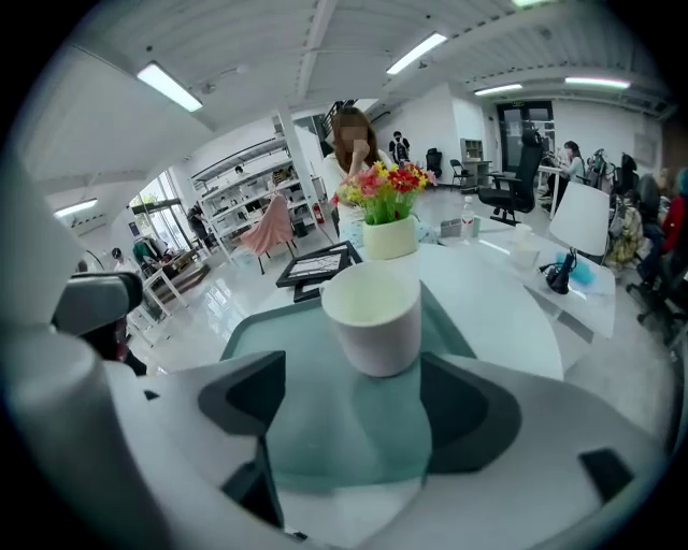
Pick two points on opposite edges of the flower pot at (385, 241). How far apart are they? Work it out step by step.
True size ≈ 7.2 cm
Opposite edges: (387, 224), (393, 258)
Apparent size = √((393 − 387)² + (258 − 224)²) = 35 px
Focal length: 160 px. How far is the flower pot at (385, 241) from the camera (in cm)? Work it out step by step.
Distance = focal length × true size ÷ apparent size = 160 × 7.2 ÷ 35 = 32.9 cm
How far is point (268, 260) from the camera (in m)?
2.540
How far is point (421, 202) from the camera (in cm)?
318.8
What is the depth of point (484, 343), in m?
0.141
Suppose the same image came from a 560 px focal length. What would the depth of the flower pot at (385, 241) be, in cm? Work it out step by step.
Distance = focal length × true size ÷ apparent size = 560 × 7.2 ÷ 35 = 115.2 cm
